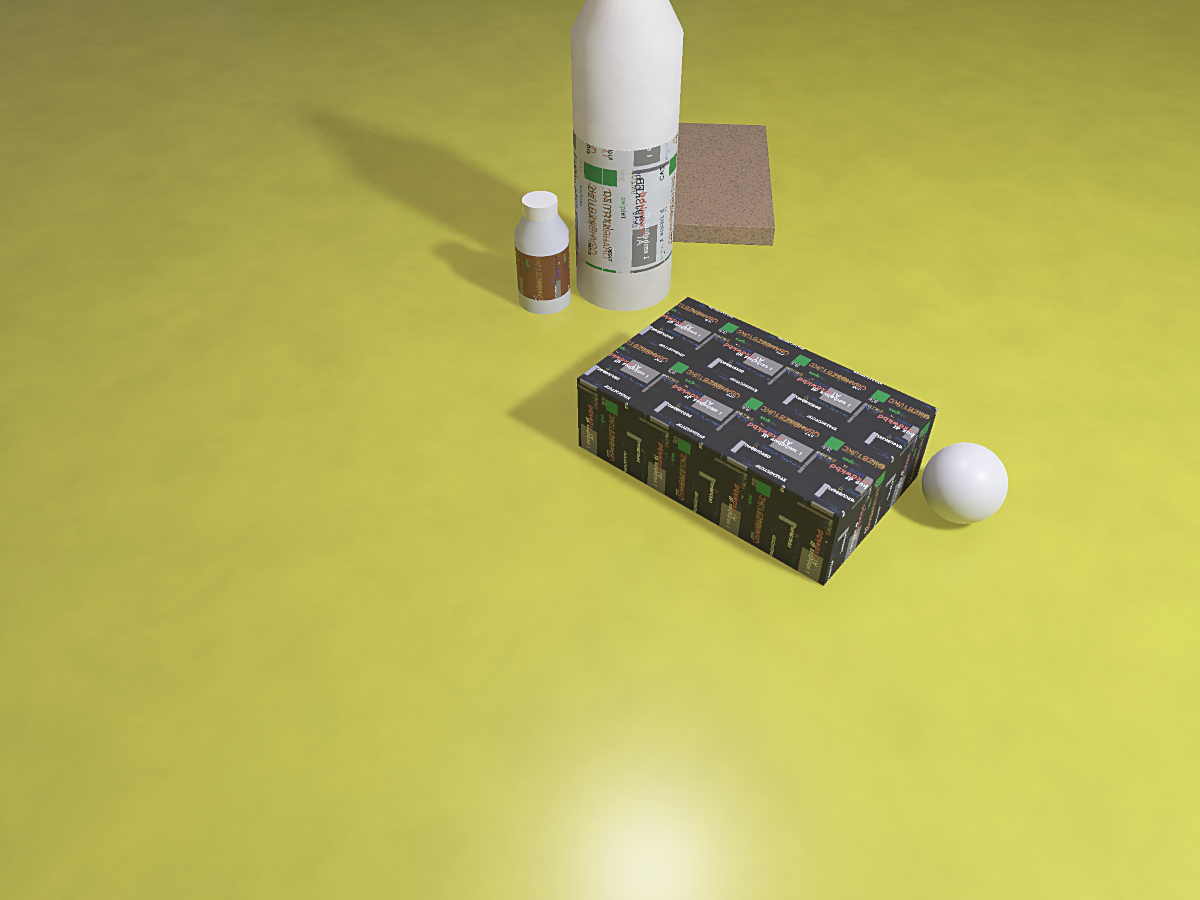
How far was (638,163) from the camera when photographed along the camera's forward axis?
31.34 inches

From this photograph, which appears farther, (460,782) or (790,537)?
(790,537)

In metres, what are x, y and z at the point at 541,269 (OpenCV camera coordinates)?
(-0.051, -0.157, 0.857)

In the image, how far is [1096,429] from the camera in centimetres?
77.2

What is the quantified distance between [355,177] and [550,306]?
13.55 inches

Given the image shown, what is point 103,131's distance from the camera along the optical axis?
1.169m

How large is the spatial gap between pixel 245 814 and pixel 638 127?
0.559 meters

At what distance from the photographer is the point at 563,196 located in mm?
1049

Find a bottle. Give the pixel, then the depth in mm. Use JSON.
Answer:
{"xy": [542, 255], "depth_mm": 848}

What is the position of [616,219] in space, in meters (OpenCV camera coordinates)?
(0.014, -0.195, 0.830)

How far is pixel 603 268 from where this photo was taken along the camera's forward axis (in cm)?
86.7

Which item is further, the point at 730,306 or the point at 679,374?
the point at 730,306

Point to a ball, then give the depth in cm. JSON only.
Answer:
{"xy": [964, 483], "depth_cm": 66.2}

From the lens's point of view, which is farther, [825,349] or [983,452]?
[825,349]

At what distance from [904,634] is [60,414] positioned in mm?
666

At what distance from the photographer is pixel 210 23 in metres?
1.428

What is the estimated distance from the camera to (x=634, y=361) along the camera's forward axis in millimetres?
727

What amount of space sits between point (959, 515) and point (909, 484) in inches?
2.26

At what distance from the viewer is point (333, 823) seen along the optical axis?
1.766 ft
